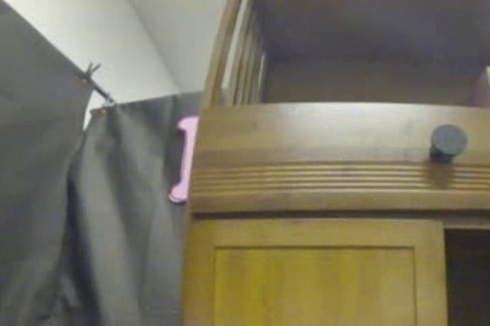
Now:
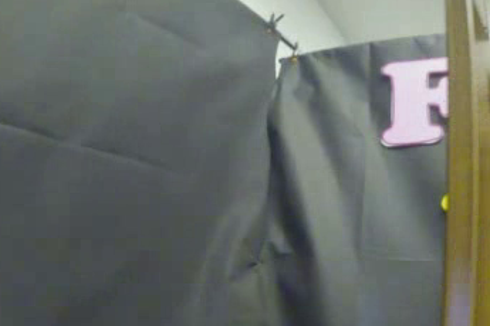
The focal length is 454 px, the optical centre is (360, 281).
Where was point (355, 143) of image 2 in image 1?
[145, 199]
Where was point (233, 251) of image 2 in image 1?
[26, 304]
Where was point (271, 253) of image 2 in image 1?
[64, 306]
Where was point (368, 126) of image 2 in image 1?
[159, 182]
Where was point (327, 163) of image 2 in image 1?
[114, 217]
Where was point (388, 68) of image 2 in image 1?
[184, 123]
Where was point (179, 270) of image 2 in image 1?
out of view
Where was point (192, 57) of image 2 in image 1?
[2, 111]
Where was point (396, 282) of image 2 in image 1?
out of view
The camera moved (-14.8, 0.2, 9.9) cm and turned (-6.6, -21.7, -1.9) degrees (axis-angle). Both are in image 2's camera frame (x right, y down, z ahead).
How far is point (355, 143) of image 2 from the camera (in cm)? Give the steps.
Match in image 1: (145, 199)
Lens distortion: too large to triangulate
Estimated depth: about 132.8 cm
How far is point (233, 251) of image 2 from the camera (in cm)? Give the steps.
Match in image 1: (26, 304)
Lens distortion: too large to triangulate
Estimated depth: about 119.1 cm
